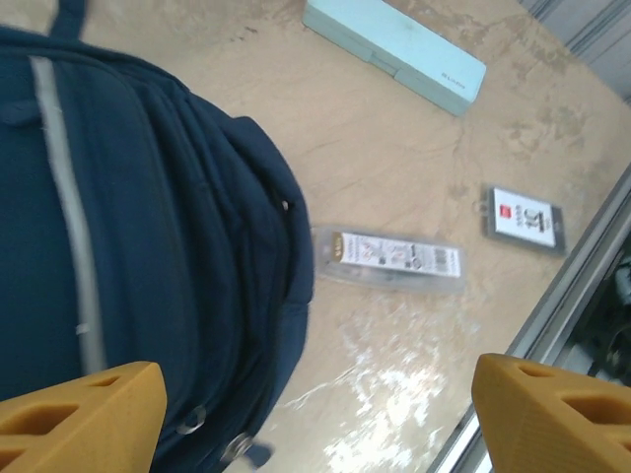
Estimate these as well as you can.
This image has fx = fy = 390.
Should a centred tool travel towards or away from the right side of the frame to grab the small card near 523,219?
towards

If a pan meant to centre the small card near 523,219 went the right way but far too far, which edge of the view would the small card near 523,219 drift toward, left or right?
left

